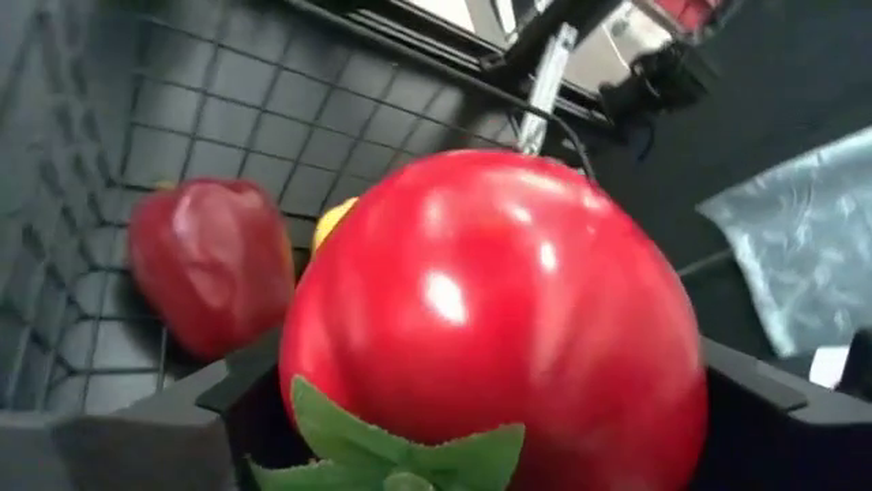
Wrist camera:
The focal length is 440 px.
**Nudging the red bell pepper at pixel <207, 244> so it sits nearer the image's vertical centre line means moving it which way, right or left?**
right

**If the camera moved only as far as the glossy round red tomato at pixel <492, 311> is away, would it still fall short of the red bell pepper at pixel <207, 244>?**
yes

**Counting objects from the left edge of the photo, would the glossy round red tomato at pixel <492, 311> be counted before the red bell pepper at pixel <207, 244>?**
no

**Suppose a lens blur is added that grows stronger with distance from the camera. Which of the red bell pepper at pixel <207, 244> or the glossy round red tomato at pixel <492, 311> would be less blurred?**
the glossy round red tomato

